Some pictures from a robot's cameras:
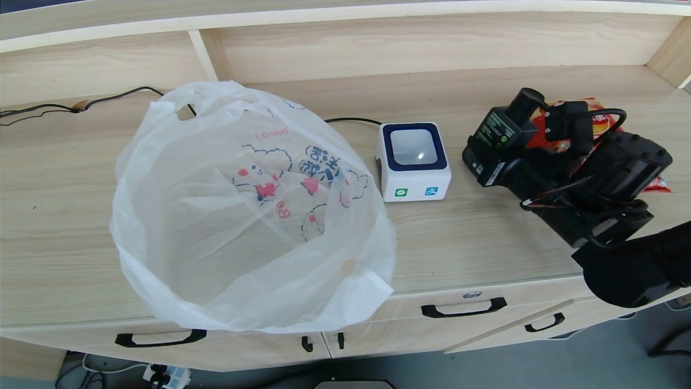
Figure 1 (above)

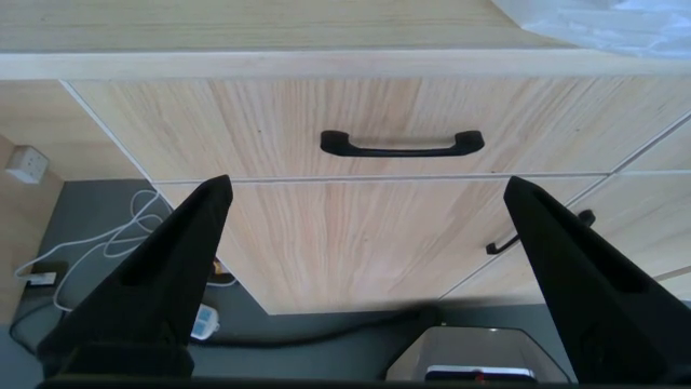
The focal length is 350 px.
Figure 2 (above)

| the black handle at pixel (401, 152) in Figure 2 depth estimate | 27.6cm |
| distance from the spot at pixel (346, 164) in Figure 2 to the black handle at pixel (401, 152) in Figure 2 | 5.8cm |
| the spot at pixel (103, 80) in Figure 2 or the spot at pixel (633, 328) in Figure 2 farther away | The spot at pixel (103, 80) in Figure 2 |
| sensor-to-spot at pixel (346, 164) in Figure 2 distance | 31.5cm |
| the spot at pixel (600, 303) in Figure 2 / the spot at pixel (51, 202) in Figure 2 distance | 127.0cm |
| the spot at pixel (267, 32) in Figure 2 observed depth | 21.4cm |
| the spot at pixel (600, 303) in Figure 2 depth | 8.1cm |
